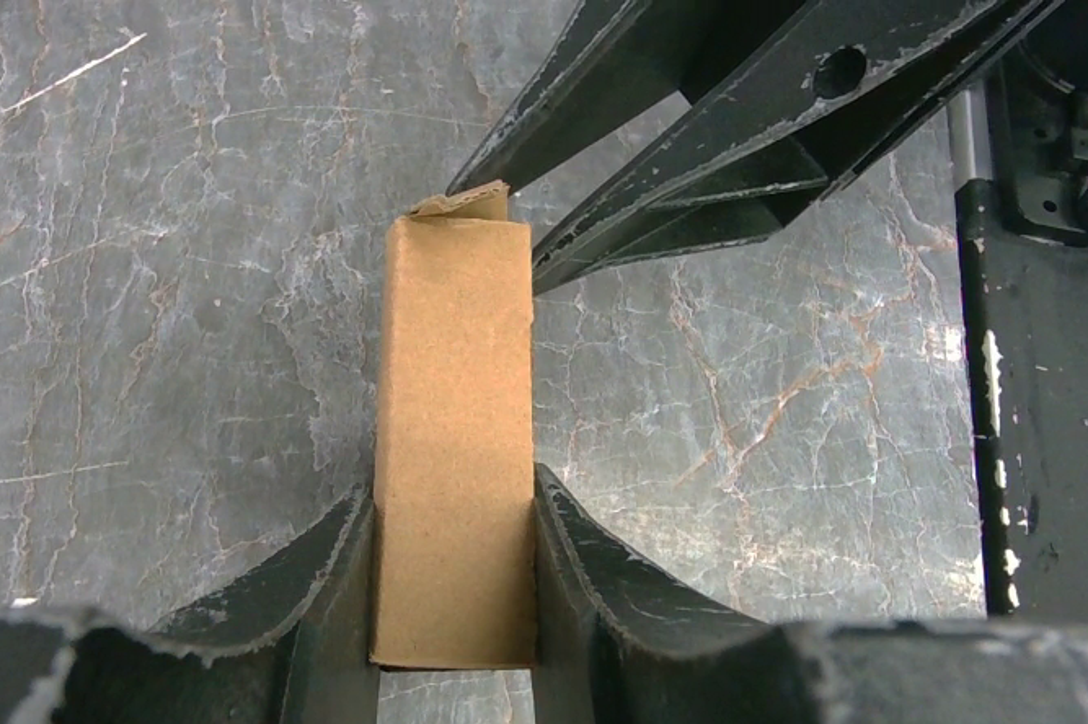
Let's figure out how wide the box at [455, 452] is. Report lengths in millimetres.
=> Roughly 27 mm.
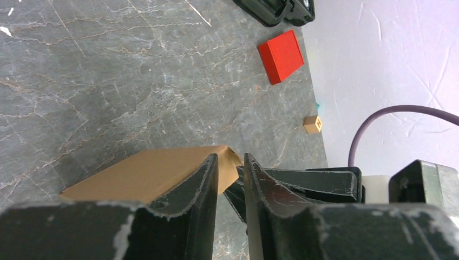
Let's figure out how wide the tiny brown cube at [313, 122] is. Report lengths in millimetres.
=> Roughly 41 mm.
